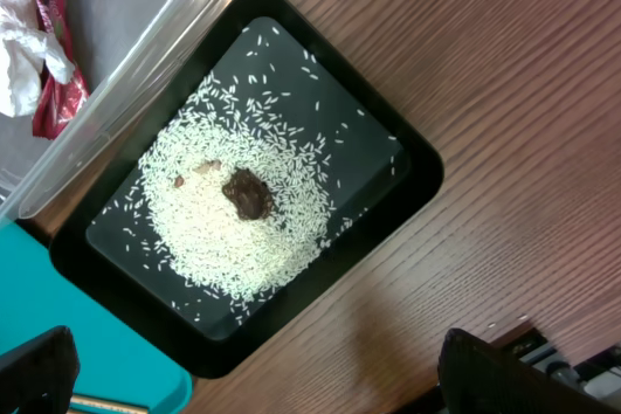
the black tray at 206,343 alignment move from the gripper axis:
Left: 5 cm; down: 20 cm.
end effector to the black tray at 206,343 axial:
21 cm.
